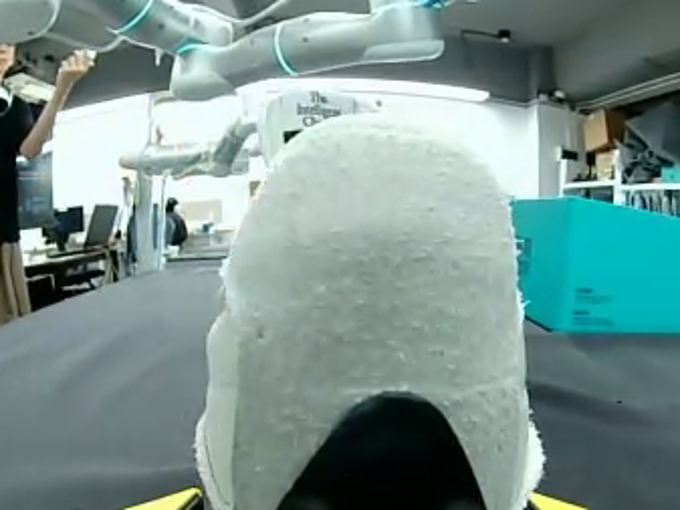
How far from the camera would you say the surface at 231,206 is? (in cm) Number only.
458.5
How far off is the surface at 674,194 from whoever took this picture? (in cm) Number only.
266.5
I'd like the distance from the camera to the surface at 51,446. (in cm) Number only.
16.2
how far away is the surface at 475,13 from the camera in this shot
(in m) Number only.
4.107
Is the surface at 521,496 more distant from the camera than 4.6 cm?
yes
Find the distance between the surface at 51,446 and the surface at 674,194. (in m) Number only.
3.850
